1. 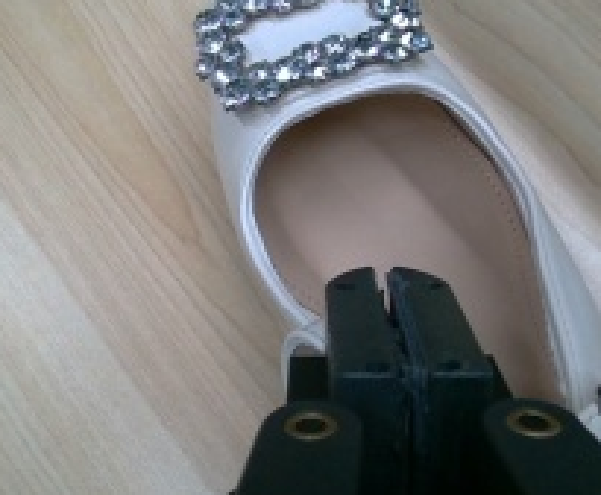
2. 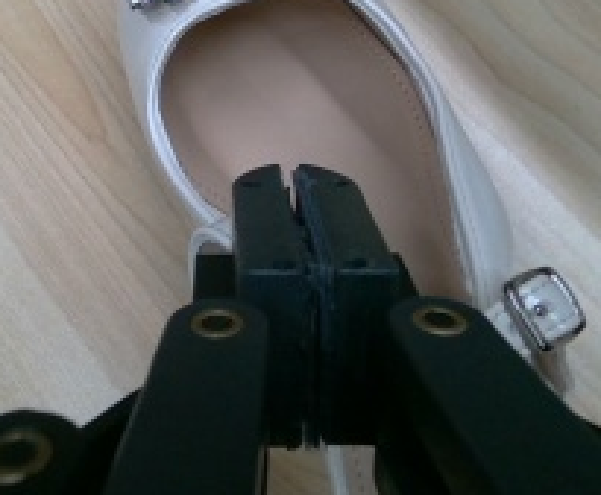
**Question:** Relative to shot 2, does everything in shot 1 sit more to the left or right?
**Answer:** right

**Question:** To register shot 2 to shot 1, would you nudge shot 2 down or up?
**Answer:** down

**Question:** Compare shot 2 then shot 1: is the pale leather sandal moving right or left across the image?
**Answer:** right

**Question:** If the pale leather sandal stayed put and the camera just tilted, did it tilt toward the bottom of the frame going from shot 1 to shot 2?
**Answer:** yes

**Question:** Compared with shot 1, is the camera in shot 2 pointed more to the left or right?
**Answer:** right

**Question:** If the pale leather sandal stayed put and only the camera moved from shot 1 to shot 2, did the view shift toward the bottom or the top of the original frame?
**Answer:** the bottom

